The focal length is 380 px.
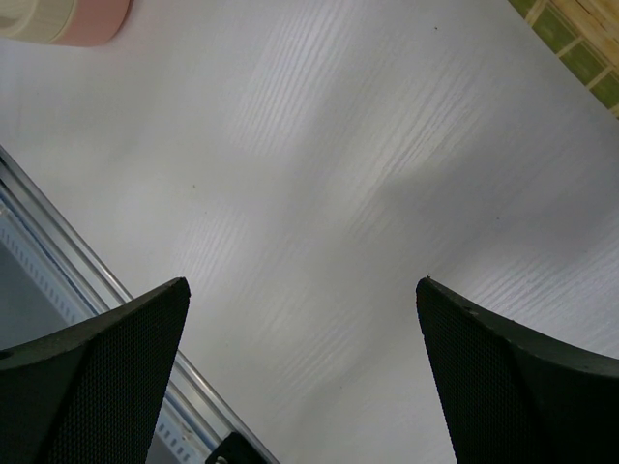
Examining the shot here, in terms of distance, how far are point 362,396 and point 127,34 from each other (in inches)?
12.21

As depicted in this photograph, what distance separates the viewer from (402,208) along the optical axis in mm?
206

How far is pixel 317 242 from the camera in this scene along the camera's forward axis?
24.1 cm

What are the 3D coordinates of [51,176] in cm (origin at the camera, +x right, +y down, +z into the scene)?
(-26.7, -6.1, 38.9)

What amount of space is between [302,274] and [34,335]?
49.0cm

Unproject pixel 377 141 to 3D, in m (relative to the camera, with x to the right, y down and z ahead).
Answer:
(0.037, -0.050, 0.203)

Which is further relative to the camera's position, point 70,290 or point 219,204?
point 70,290

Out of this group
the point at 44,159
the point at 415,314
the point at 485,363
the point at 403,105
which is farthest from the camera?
the point at 44,159

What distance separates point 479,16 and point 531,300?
13.4 centimetres

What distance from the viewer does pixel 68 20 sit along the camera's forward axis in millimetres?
245

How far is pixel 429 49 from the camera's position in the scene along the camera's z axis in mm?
178

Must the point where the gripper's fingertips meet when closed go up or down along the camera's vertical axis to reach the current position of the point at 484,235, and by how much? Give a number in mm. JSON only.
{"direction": "up", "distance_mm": 20}

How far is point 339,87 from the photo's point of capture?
0.675 feet

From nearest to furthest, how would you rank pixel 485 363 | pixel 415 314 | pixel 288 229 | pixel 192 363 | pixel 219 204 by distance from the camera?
pixel 485 363
pixel 415 314
pixel 288 229
pixel 219 204
pixel 192 363

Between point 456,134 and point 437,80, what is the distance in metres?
0.027

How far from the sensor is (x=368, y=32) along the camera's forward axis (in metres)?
0.190

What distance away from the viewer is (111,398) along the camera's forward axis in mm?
93

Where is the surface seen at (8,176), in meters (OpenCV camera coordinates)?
(-0.350, -0.068, 0.435)

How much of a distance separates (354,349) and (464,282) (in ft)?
0.288

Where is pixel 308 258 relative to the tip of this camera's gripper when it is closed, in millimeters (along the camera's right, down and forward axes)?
(3, -5, 100)

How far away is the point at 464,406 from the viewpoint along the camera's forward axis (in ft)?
0.346

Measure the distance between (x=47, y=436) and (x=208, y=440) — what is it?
349 mm

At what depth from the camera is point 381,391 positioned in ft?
0.813

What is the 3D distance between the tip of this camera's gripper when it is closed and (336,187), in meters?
0.091

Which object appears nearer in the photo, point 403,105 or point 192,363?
point 403,105

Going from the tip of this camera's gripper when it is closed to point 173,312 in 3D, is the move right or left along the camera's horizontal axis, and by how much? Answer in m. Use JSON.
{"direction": "left", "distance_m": 0.045}

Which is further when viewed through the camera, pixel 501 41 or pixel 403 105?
pixel 403 105
